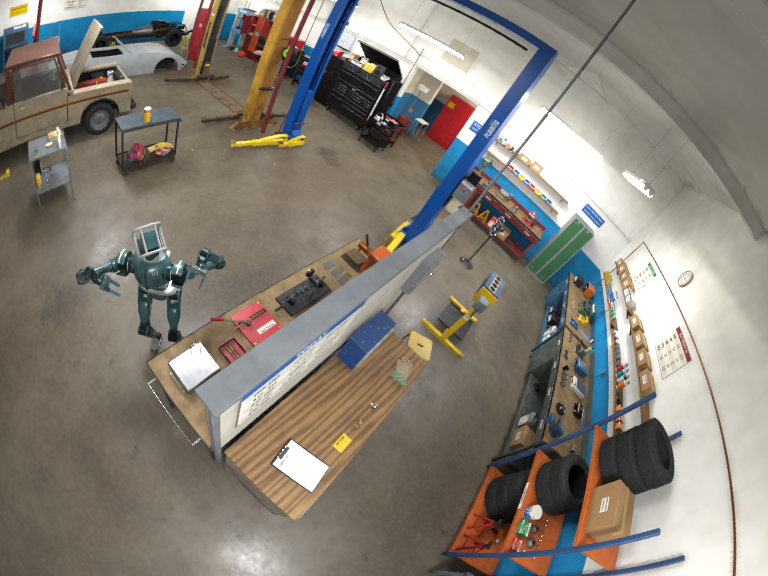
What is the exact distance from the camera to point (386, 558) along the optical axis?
2.172 m

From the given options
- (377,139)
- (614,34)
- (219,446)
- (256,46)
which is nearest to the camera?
(219,446)

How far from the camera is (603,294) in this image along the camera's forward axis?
5.425 m

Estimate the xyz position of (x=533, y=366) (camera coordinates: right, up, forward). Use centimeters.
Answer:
(236.0, -123.9, 449.9)

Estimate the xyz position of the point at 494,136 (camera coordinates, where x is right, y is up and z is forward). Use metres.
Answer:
(1.482, 2.031, 3.723)

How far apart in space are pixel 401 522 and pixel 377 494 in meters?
0.391

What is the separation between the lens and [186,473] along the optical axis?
1933 mm

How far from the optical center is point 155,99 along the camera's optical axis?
4713mm

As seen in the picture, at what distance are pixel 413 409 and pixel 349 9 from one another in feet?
20.472

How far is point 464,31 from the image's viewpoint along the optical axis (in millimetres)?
5559

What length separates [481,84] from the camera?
238.35 inches

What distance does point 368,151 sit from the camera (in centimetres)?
703.8

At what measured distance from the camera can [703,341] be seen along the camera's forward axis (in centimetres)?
216.4

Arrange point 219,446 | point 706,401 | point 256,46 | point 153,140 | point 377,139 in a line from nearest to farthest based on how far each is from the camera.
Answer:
point 219,446 < point 706,401 < point 153,140 < point 377,139 < point 256,46

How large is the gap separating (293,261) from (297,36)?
405.9 centimetres

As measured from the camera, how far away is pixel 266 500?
64.80 inches

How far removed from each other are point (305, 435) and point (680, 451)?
3.172 m

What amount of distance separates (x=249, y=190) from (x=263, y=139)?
150.1cm

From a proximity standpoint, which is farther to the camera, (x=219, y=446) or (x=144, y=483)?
(x=144, y=483)

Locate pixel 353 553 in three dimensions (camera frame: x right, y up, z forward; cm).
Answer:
(-27.1, -236.2, 210.4)

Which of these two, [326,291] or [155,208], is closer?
[326,291]

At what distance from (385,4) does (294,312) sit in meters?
8.604
